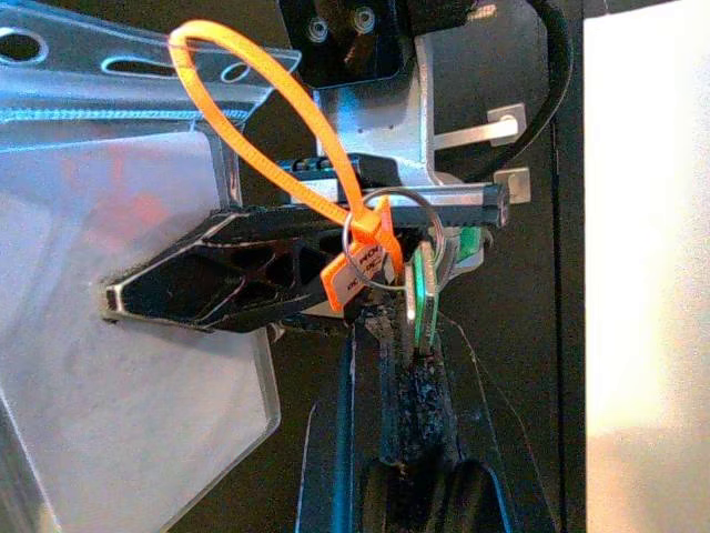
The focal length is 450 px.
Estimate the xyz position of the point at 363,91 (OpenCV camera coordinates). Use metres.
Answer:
(0.003, -0.063, 0.168)

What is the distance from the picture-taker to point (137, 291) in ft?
0.298

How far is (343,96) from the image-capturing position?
17.0 cm

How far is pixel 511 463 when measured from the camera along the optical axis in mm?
65

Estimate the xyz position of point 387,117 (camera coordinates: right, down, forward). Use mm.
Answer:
(12, -53, 166)

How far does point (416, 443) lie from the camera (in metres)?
0.068

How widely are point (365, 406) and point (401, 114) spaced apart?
0.121 m

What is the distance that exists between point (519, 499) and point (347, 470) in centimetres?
2.4

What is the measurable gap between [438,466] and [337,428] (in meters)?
0.016

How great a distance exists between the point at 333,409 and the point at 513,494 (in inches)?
1.13

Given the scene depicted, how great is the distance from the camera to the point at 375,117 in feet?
0.551

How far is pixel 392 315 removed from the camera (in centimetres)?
9.2

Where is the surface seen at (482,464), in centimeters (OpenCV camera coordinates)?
(1.8, 3.0, 6.5)

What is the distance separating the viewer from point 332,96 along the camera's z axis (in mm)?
171

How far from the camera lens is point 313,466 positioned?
67 millimetres

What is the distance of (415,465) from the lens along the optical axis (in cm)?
6.6
